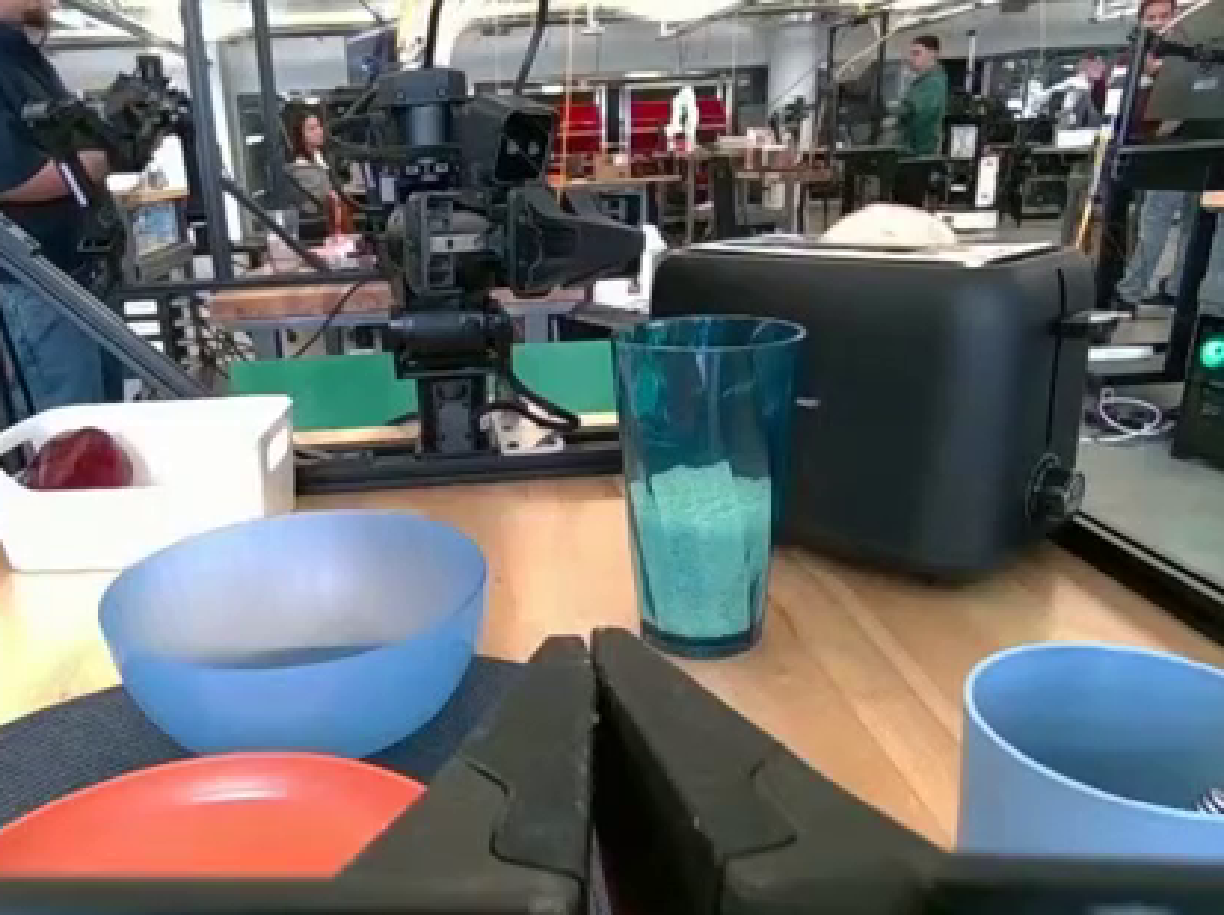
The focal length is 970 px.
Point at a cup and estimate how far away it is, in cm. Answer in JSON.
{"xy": [703, 368], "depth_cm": 41.8}
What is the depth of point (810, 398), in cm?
54.7
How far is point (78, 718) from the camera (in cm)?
45.9
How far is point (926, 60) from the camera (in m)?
4.55
